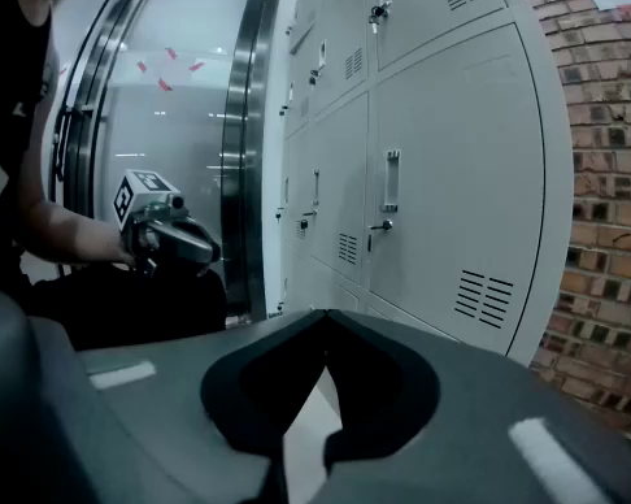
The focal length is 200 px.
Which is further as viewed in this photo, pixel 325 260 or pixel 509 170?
pixel 325 260

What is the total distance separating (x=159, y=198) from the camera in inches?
10.22

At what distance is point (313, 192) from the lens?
2.032 ft

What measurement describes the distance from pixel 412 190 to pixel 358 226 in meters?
0.16

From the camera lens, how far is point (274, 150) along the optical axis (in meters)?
0.87

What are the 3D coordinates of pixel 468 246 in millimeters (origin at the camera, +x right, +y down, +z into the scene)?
(212, -2, 229)

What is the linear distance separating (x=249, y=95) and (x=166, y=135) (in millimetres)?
501

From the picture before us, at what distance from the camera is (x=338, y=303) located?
1.800 feet

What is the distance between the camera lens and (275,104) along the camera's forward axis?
0.81 m

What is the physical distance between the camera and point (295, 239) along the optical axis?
2.604 ft

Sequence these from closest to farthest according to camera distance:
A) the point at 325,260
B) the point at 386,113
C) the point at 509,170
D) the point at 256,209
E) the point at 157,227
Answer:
the point at 509,170 → the point at 157,227 → the point at 386,113 → the point at 325,260 → the point at 256,209

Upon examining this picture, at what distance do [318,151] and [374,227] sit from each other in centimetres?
34.1

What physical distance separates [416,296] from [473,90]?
0.34m

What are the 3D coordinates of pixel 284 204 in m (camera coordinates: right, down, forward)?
(-0.142, -0.215, 0.877)

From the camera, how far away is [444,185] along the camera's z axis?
0.24 meters

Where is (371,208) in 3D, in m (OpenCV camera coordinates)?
(0.117, -0.089, 0.388)

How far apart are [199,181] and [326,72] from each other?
0.84m

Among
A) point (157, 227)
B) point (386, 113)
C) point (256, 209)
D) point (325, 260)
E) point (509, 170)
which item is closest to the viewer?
point (509, 170)

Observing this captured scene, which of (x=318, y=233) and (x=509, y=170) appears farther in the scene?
(x=318, y=233)

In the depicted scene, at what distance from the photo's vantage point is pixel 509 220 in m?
0.17

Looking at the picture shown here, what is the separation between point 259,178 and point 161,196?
2.237 feet

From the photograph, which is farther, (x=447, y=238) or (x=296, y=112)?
(x=296, y=112)

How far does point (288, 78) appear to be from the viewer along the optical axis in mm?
765
